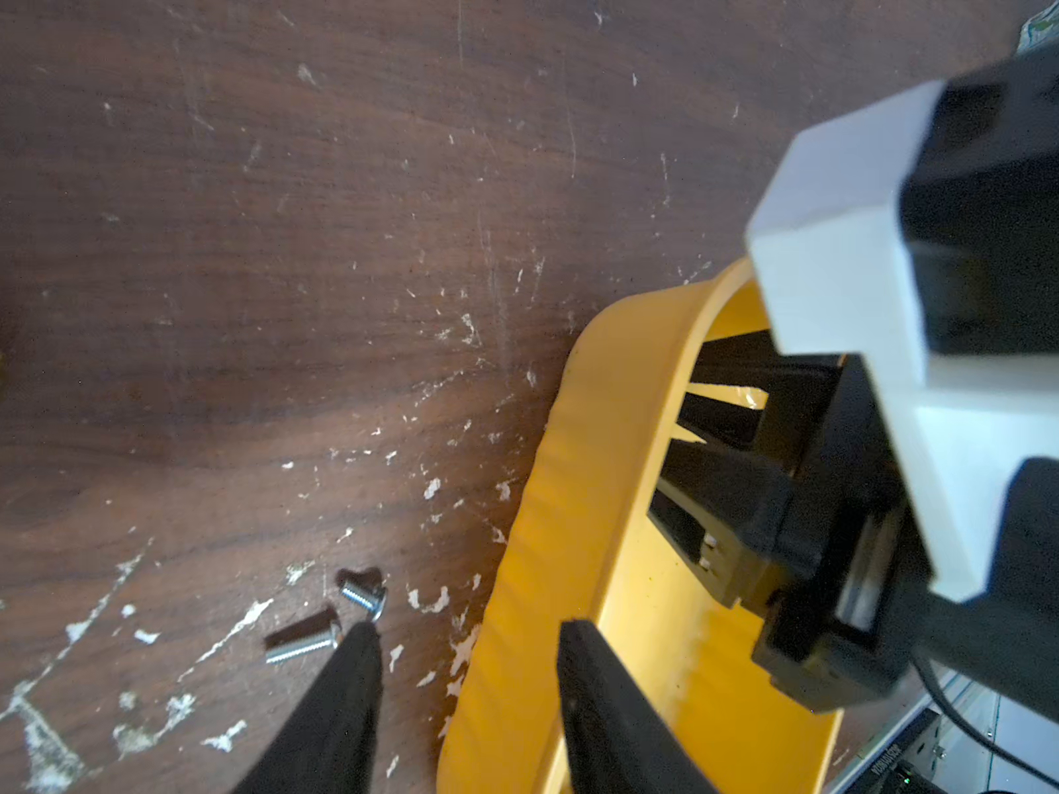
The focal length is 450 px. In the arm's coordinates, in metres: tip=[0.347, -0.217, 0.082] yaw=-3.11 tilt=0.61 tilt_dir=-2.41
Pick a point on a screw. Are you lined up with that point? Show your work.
Screw: pixel (316, 640)
Spot straight below the gripper: (372, 530)
Error right in the picture ≈ -0.020 m
Error up in the picture ≈ -0.032 m
Picture right, in the arm's axes = (cos(yaw), sin(yaw)) = (cos(-3.11), sin(-3.11)) = (-1.000, -0.032)
Picture up, in the arm's axes = (-sin(yaw), cos(yaw)) = (0.032, -1.000)
Move = error right · picture right + error up · picture up = -0.020 · (-1.000, -0.032) + (-0.032) · (0.032, -1.000) = (0.019, 0.033) m
Goal = tip + move = (0.347, -0.217) + (0.019, 0.033) = (0.366, -0.184) m
Length of the move = √(0.019² + 0.033²) = 0.038 m
Lined up (within 0.02 m)? 0.038 ≥ 0.02, so no
